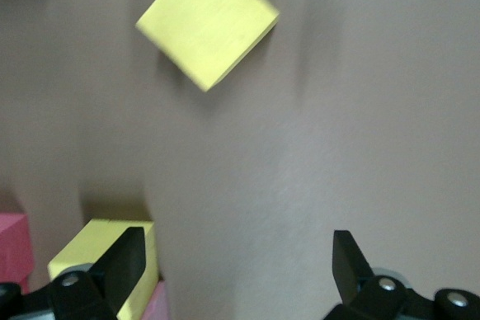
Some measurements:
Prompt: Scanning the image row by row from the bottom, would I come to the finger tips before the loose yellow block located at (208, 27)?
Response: Yes.

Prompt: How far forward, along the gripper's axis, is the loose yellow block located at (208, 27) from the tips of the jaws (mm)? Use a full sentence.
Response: The gripper's remaining advance to be level with the loose yellow block located at (208, 27) is 39 mm.

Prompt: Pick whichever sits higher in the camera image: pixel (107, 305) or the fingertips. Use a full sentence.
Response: The fingertips are higher in the camera image.

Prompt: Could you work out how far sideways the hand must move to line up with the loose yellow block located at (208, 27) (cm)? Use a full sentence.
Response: With respect to the gripper tips, the lateral displacement of the loose yellow block located at (208, 27) is 2.1 cm left.

